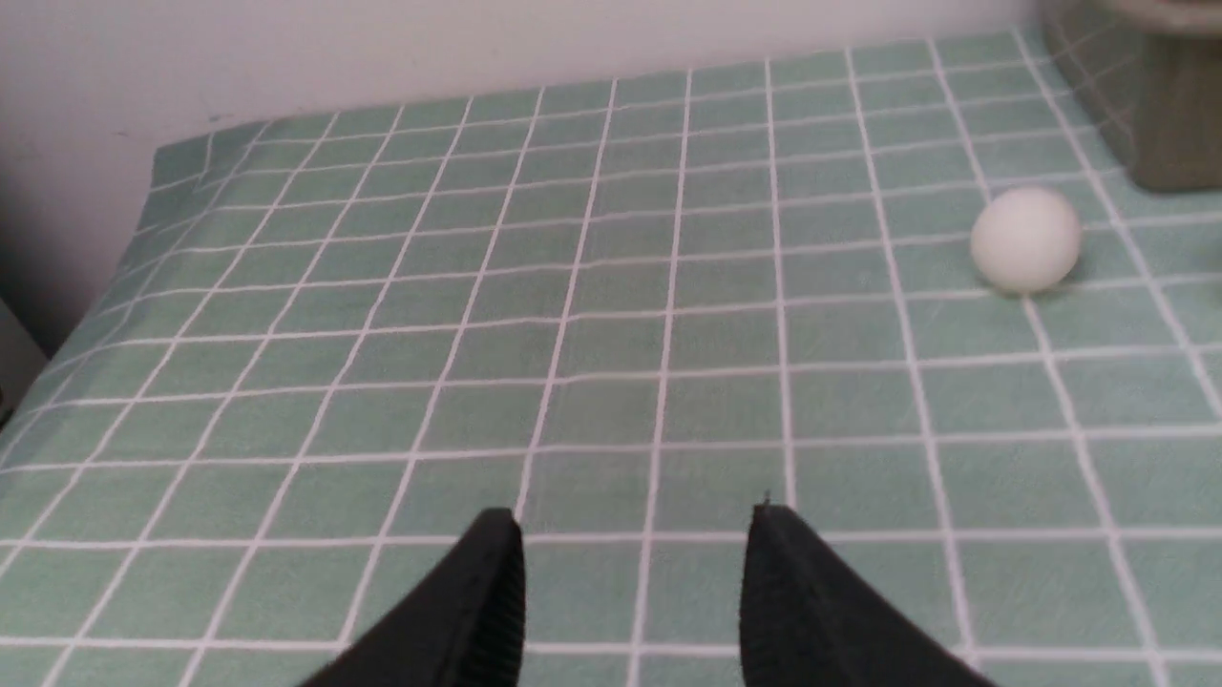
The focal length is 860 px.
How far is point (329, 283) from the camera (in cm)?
43.9
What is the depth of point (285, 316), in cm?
42.3
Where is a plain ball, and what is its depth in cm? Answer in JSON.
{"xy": [1028, 227], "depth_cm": 33.5}
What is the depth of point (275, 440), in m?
0.359
